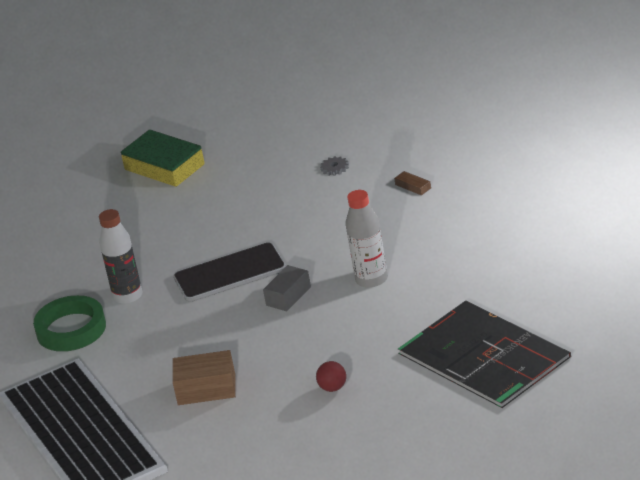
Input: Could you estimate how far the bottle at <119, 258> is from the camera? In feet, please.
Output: About 12.8 feet.
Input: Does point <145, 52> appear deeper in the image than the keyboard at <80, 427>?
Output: Yes.
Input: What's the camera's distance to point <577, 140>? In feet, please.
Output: The camera is 13.5 feet from point <577, 140>.
